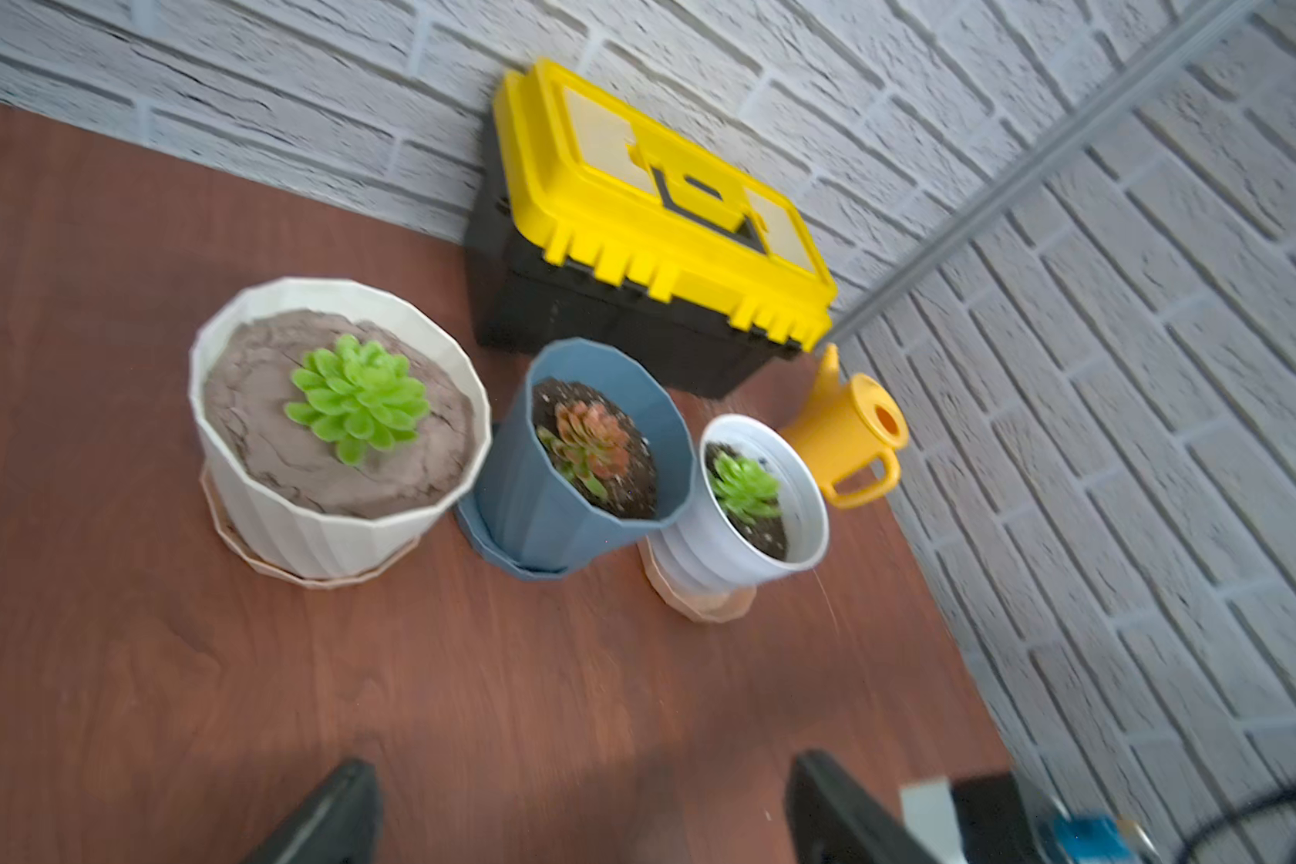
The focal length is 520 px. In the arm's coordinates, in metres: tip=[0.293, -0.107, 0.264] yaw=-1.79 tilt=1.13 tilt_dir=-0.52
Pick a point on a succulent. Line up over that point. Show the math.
Succulent: pixel (365, 406)
Where the gripper would land: (333, 815)
Error right in the image: about -0.045 m (measured parallel to the ground, though from here the point appears right of the landing spot)
Error up in the image: about 0.161 m
Image right, in the arm's axes = (cos(yaw), sin(yaw)) = (cos(-1.79), sin(-1.79)) = (-0.217, -0.976)
Image up, in the arm's axes = (-sin(yaw), cos(yaw)) = (0.976, -0.217)
Move = error right * image right + error up * image up = -0.045 * (-0.217, -0.976) + 0.161 * (0.976, -0.217) = (0.167, 0.009) m
New position = tip + move = (0.293, -0.107) + (0.167, 0.009) = (0.460, -0.098) m
Length of the move = sqrt(0.167^2 + 0.009^2) = 0.167 m
Lined up already (within 0.02 m)? 0.167 >= 0.02, so no
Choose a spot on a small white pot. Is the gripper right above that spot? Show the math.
Small white pot: pixel (318, 544)
Where the gripper would land: (333, 815)
Error right in the image: about -0.047 m
Error up in the image: about 0.102 m
Image right, in the arm's axes = (cos(yaw), sin(yaw)) = (cos(-1.79), sin(-1.79)) = (-0.217, -0.976)
Image up, in the arm's axes = (-sin(yaw), cos(yaw)) = (0.976, -0.217)
Move = error right * image right + error up * image up = -0.047 * (-0.217, -0.976) + 0.102 * (0.976, -0.217) = (0.110, 0.024) m
New position = tip + move = (0.293, -0.107) + (0.110, 0.024) = (0.403, -0.083) m
Length of the move = sqrt(0.110^2 + 0.024^2) = 0.113 m
Lined up (within 0.02 m)? 0.113 >= 0.02, so no
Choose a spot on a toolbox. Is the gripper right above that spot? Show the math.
Toolbox: pixel (632, 245)
Where the gripper would land: (333, 815)
Error right in the image: about 0.113 m
Error up in the image: about 0.370 m
Image right, in the arm's axes = (cos(yaw), sin(yaw)) = (cos(-1.79), sin(-1.79)) = (-0.217, -0.976)
Image up, in the arm's axes = (-sin(yaw), cos(yaw)) = (0.976, -0.217)
Move = error right * image right + error up * image up = 0.113 * (-0.217, -0.976) + 0.370 * (0.976, -0.217) = (0.337, -0.191) m
New position = tip + move = (0.293, -0.107) + (0.337, -0.191) = (0.630, -0.298) m
Length of the move = sqrt(0.337^2 + (-0.191)^2) = 0.387 m
Lined up (within 0.02 m)? 0.387 >= 0.02, so no
